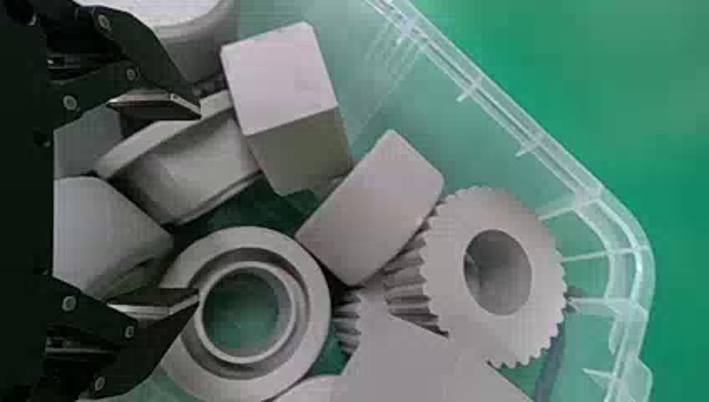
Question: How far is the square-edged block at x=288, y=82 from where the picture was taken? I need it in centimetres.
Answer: It's 18.0 centimetres away.

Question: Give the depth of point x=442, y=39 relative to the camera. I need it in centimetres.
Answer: Close to 19.6 centimetres.

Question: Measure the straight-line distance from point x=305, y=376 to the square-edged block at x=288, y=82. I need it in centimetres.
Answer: ~16.5 centimetres

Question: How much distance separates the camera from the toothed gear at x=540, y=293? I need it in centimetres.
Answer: It's roughly 21.7 centimetres from the lens.

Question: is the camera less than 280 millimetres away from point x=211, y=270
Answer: yes

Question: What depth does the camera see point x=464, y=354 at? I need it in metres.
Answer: 0.150 metres from the camera.

